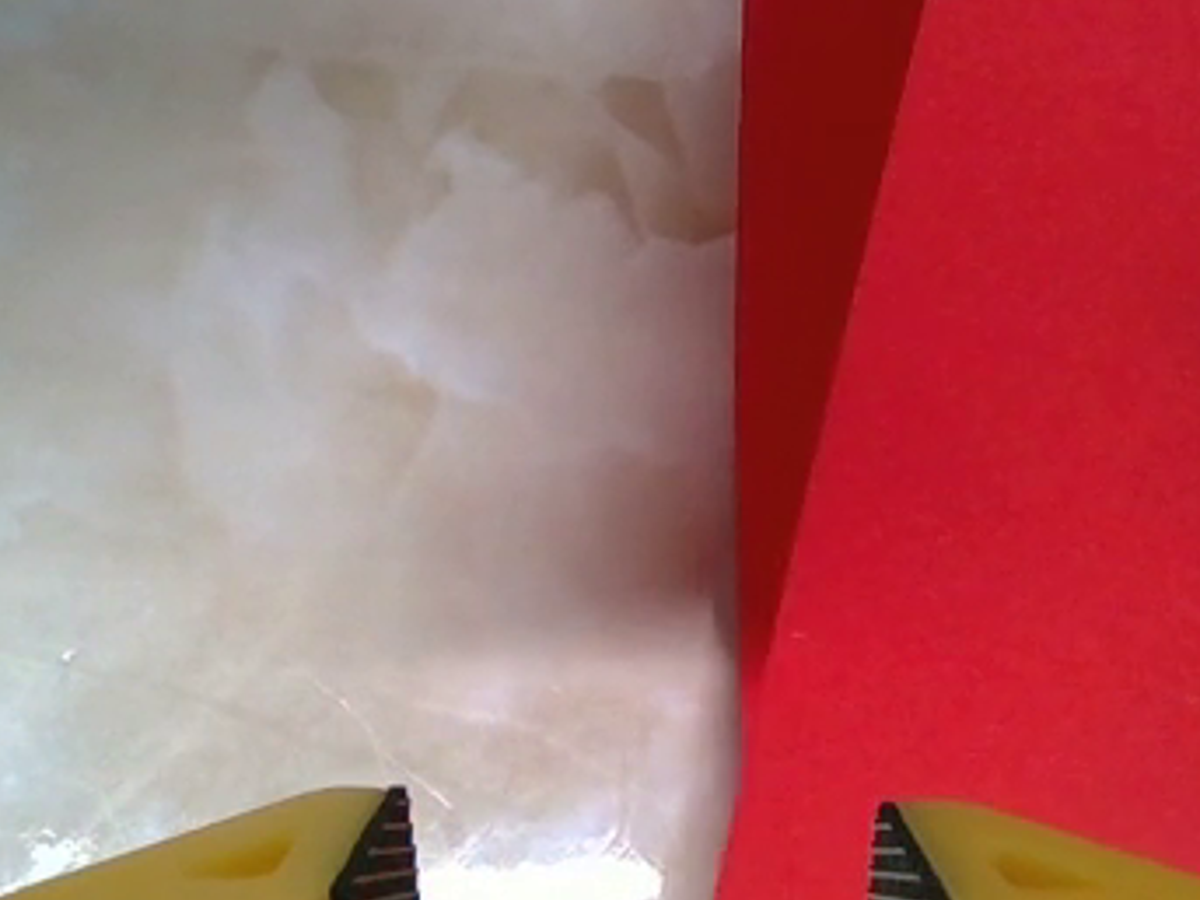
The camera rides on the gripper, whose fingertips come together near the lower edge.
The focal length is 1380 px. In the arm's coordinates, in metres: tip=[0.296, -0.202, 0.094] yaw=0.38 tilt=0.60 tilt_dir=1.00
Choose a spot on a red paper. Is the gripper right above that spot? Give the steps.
Red paper: pixel (1184, 197)
Going straight down, the gripper lands at: (314, 568)
Error right in the picture: about 0.086 m
Error up in the picture: about 0.045 m
Picture right, in the arm's axes = (cos(yaw), sin(yaw)) = (cos(0.38), sin(0.38)) = (0.929, 0.371)
Picture up, in the arm's axes = (-sin(yaw), cos(yaw)) = (-0.371, 0.929)
Move = error right * picture right + error up * picture up = 0.086 * (0.929, 0.371) + 0.045 * (-0.371, 0.929) = (0.063, 0.074) m
Goal = tip + move = (0.296, -0.202) + (0.063, 0.074) = (0.359, -0.128) m
Length of the move = sqrt(0.063^2 + 0.074^2) = 0.097 m
Lined up (within 0.02 m)? 0.097 >= 0.02, so no
